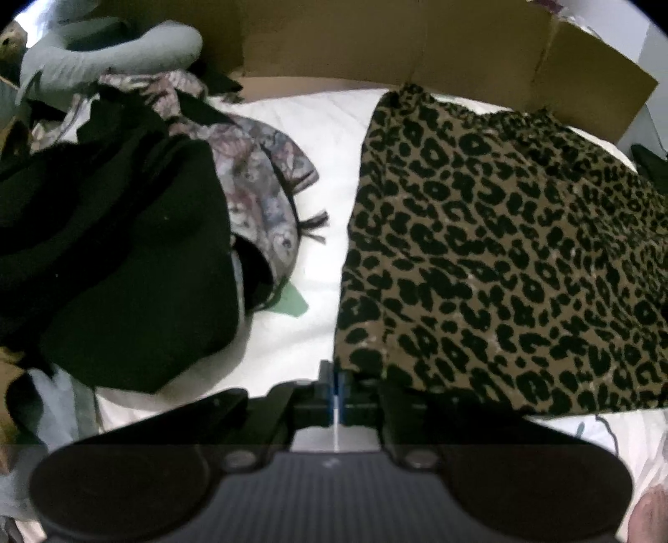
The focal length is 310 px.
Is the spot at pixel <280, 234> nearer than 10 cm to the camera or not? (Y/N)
N

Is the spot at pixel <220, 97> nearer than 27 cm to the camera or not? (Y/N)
N

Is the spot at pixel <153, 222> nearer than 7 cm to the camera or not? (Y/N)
N

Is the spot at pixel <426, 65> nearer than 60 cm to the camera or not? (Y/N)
Y

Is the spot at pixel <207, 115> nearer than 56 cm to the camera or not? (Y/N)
Y

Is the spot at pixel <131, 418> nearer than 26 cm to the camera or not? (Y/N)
Y

